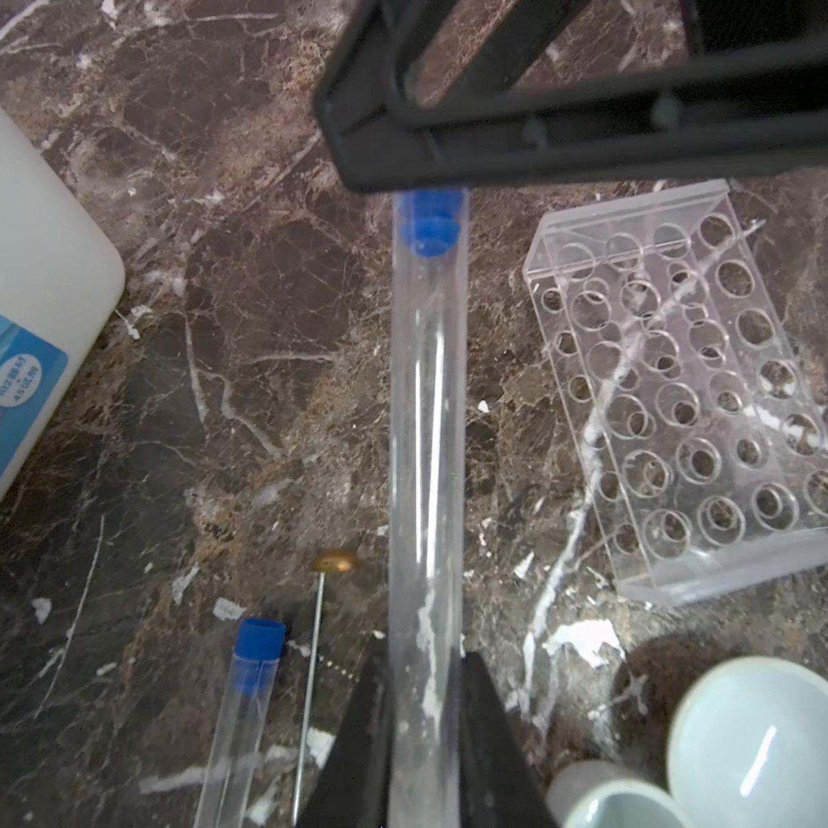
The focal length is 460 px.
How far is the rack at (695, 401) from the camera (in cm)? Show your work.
Physical size ≈ 10.4 cm
Edges: (569, 425), (795, 357)
Size in the image = √((795 − 569)² + (425 − 357)²) = 236 px
Depth = focal length × physical size ÷ size in the image = 460 × 10.4 ÷ 236 = 20.3 cm
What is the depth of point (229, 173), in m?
0.219
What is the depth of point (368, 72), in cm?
6.7
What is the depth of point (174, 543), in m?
0.177
